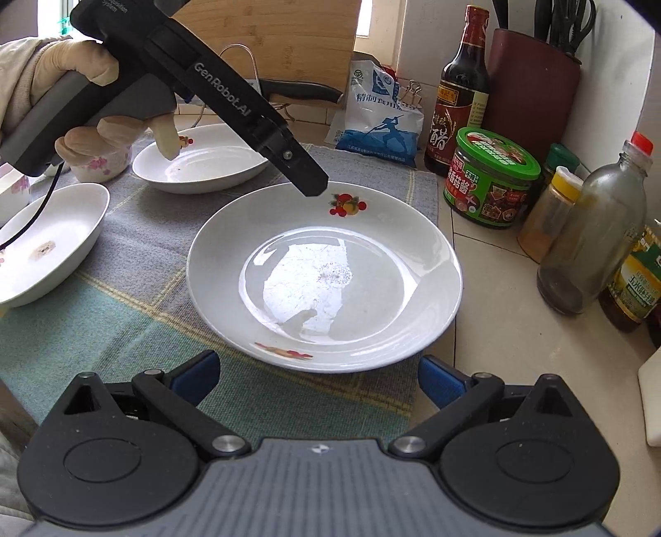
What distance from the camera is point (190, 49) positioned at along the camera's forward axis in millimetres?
96

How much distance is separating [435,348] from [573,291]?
14.7cm

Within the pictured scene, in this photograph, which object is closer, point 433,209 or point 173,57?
point 173,57

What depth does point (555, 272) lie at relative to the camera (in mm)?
214

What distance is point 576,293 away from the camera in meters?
0.197

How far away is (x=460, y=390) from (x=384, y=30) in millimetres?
598

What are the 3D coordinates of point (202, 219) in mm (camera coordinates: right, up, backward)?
(-109, 59, -268)

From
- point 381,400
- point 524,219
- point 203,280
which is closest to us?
point 381,400

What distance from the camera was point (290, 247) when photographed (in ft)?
0.777

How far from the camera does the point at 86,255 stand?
209 millimetres

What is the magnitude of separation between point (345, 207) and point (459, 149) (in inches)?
6.14

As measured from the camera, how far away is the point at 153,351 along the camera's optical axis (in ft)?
0.558

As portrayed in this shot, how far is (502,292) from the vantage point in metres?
0.230

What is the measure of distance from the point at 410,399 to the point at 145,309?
0.602 feet

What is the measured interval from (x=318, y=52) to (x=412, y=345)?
43.8 cm

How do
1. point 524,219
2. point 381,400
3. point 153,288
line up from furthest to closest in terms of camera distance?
point 524,219 > point 153,288 > point 381,400

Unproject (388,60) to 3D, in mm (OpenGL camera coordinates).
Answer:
(130, 417, -457)

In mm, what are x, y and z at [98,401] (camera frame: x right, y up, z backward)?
(-61, -33, -64)

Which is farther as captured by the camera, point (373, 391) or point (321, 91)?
point (321, 91)

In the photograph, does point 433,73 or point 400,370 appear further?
point 433,73

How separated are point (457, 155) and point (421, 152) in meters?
0.149

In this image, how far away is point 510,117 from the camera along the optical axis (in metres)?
0.294

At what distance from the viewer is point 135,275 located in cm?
21.5
